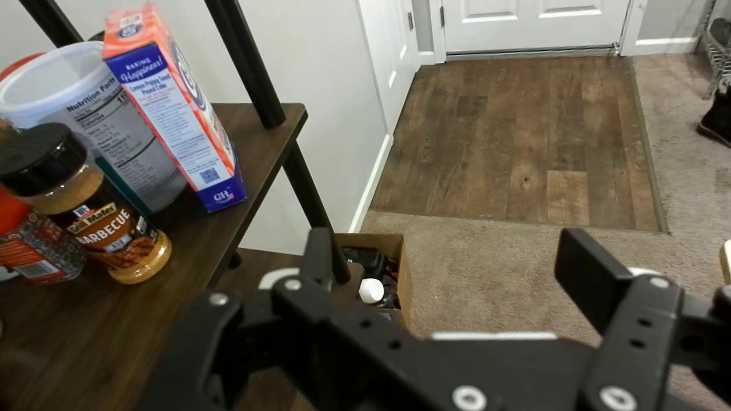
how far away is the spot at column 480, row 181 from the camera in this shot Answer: 2117 mm
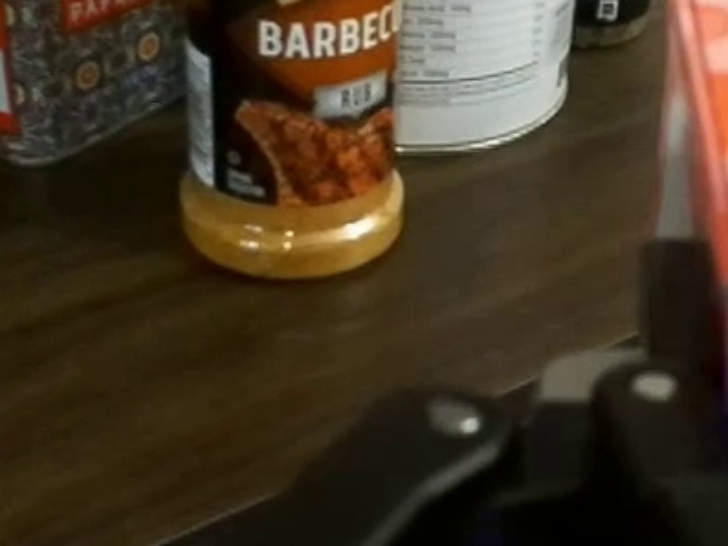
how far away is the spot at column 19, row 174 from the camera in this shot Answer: 370 mm
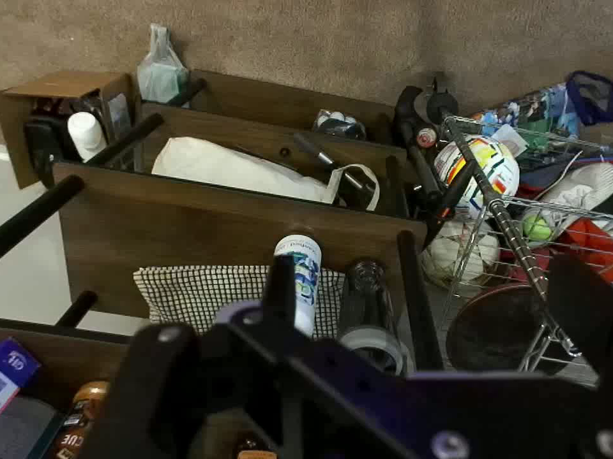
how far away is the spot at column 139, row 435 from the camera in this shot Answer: 80 mm
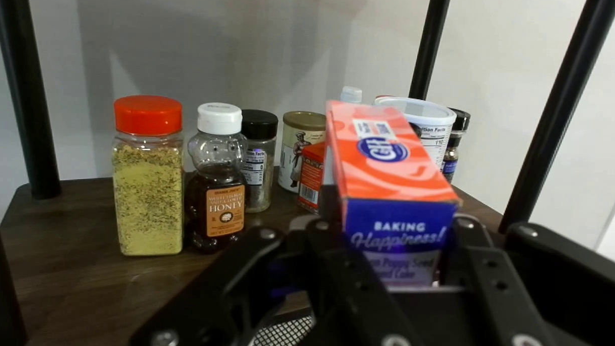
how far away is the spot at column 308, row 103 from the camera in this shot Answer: 705 mm
